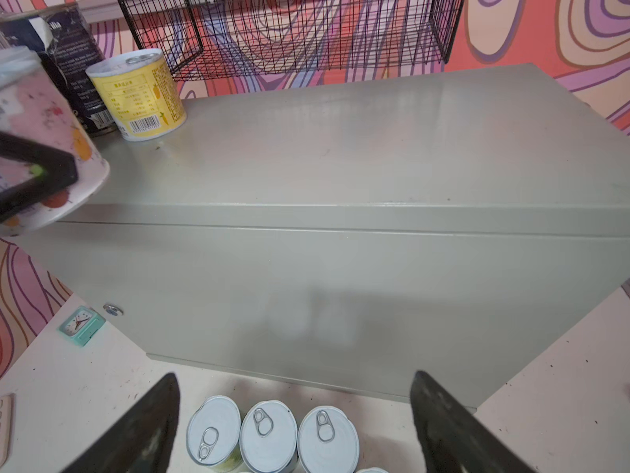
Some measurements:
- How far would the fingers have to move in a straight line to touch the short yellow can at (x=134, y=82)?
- about 11.2 inches
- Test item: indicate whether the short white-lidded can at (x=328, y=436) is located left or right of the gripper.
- right
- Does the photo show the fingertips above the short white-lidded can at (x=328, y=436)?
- yes
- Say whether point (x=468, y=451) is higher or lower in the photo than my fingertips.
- lower
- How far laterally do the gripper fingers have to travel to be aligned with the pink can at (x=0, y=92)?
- left 5.9 inches
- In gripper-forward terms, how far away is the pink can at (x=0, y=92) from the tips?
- about 3.8 inches
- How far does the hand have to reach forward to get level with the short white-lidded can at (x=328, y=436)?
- about 5.0 inches
